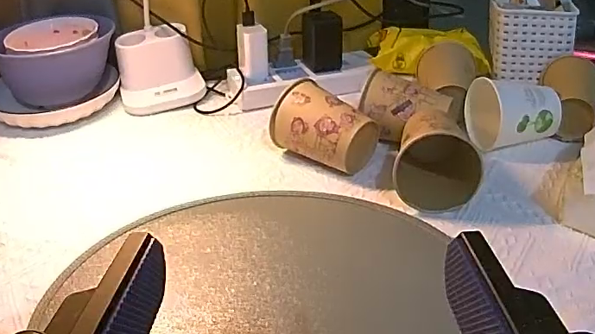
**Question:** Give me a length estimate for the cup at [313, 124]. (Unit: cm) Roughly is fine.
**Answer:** Roughly 10 cm.

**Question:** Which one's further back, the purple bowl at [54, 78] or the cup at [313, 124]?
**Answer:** The purple bowl, it's more distant.

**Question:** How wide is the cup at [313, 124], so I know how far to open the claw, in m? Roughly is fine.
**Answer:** 0.06 m, roughly.

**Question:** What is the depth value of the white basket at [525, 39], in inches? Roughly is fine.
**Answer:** That's 22 in.

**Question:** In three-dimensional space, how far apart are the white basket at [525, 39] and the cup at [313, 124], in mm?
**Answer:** The distance is about 277 mm.

